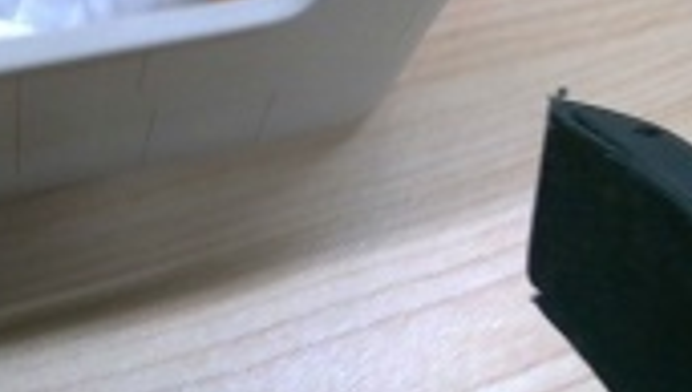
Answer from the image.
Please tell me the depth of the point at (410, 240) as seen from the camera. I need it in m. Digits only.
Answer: 0.186
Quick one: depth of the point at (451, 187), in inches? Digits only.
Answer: 7.7
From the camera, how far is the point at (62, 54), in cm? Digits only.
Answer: 12.1
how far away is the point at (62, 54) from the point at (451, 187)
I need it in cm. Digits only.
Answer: 9.9
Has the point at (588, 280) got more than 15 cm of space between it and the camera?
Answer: nope
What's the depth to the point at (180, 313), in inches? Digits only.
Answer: 6.4
